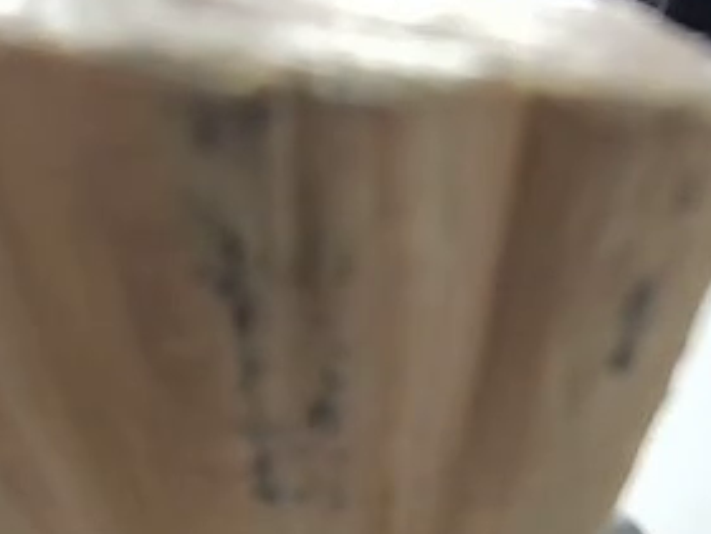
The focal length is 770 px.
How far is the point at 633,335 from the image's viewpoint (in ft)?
0.17

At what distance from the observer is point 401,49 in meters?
0.04

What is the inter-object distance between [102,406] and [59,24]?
0.02 m

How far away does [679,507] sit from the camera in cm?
35.4

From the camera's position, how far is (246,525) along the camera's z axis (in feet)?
0.17

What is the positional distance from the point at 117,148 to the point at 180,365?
0.01m

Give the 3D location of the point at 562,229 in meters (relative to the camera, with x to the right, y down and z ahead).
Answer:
(0.012, -0.002, 0.046)

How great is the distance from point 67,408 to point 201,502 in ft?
0.04

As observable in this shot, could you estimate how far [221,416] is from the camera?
0.154ft

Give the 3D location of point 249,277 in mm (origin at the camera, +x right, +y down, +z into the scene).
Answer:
(-6, 1, 44)

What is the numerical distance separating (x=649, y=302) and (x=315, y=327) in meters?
0.02

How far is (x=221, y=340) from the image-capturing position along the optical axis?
0.148 feet

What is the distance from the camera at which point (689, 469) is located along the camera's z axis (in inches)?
14.92

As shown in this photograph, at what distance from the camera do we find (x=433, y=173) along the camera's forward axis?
4.3 centimetres

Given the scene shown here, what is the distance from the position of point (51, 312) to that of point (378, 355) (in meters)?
0.02

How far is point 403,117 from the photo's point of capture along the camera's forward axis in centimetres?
4.2

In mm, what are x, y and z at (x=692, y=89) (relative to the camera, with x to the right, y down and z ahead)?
(18, -9, 45)
